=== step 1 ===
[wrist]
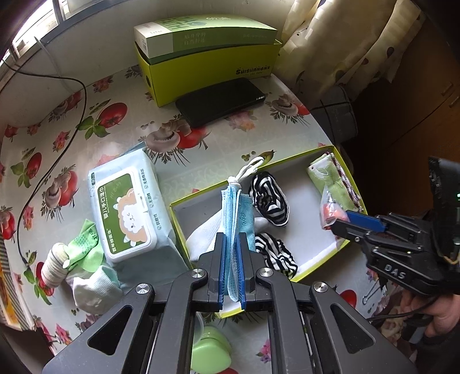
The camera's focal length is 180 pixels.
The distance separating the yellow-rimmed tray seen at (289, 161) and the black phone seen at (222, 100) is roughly 16.5 cm.
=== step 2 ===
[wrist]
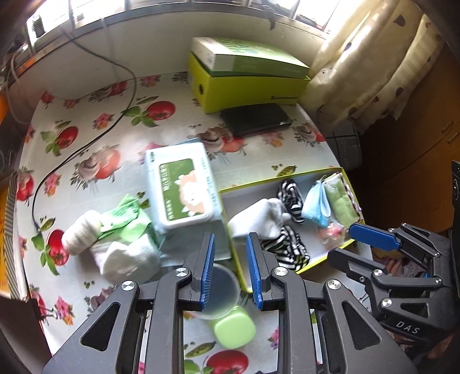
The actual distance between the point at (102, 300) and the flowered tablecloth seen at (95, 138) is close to 31.3 cm.
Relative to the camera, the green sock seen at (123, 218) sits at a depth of 22.0 cm.
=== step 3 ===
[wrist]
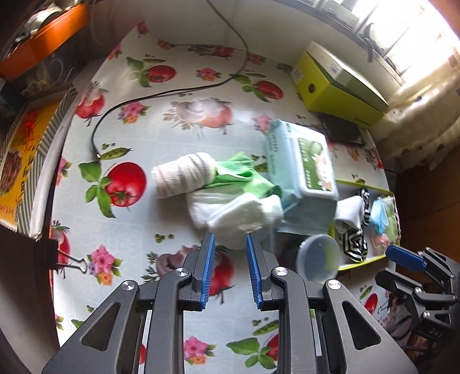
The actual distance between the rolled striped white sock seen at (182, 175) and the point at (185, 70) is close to 27.8 cm.
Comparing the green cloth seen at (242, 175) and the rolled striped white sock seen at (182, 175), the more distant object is the green cloth.
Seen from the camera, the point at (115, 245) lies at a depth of 19.6 cm.
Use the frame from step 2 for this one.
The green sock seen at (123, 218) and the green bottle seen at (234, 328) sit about 20.7 cm from each other.
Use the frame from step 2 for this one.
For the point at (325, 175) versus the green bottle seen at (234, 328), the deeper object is the point at (325, 175).
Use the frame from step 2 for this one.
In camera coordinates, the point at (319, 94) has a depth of 39.4 cm.
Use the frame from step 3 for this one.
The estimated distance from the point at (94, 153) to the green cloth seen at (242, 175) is 24.0 cm.
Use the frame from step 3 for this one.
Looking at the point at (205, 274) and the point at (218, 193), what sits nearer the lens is the point at (205, 274).
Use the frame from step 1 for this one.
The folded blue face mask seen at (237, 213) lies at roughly 12.8 cm from the camera.
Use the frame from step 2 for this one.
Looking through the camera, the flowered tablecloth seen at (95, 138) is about 28.4 cm away.
